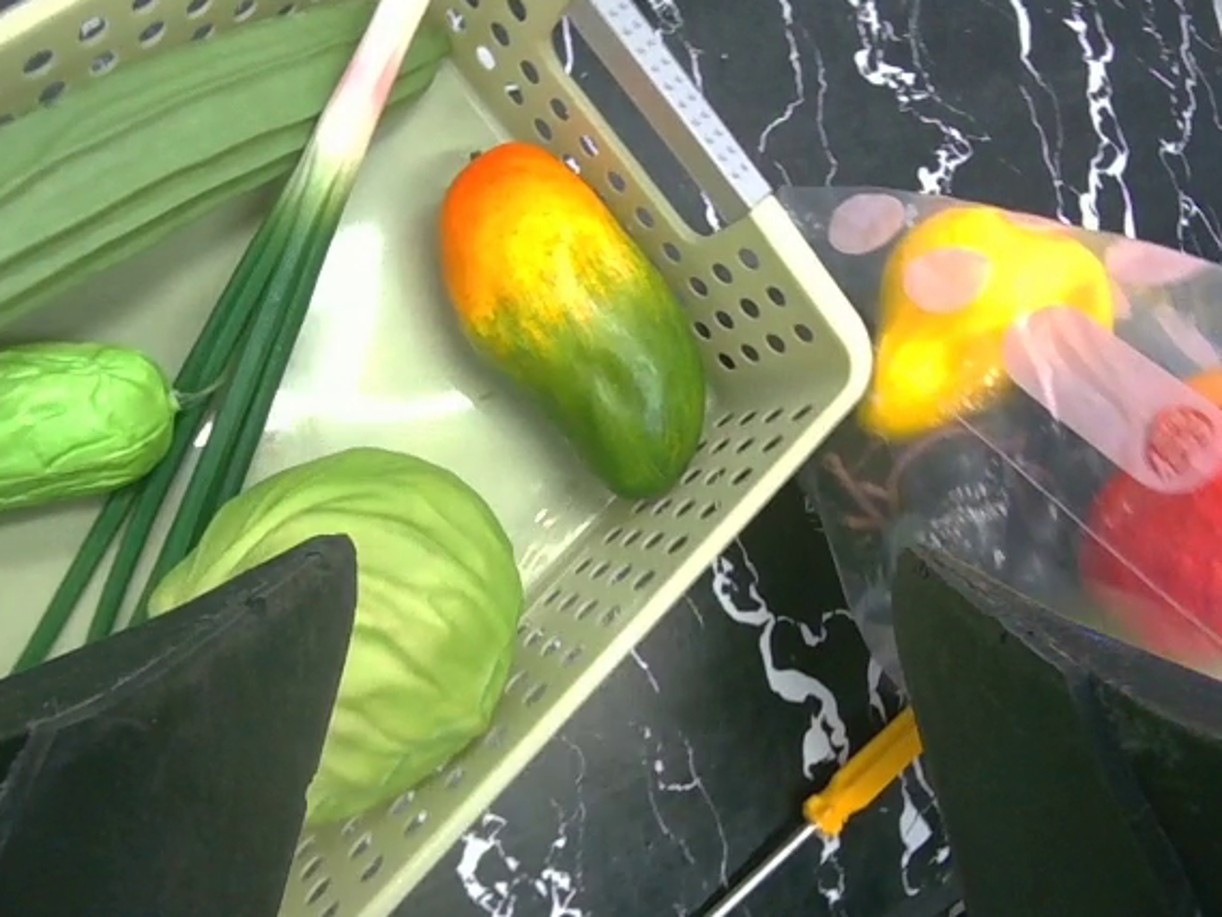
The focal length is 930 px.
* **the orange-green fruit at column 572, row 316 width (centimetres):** 5.6
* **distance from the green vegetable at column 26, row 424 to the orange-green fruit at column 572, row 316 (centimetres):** 14.6
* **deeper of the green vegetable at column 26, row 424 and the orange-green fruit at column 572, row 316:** orange-green fruit
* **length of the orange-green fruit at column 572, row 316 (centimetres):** 11.2
